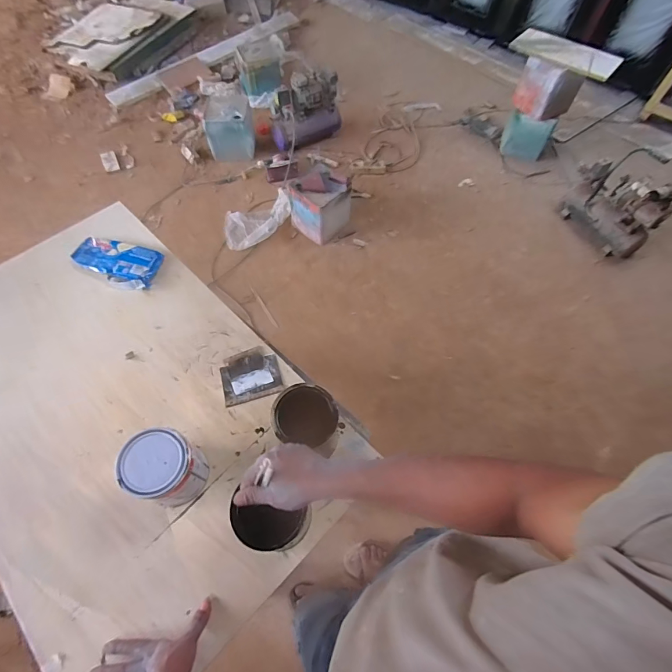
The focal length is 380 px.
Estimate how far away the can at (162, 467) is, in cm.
64.0
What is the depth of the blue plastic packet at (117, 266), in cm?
90.2
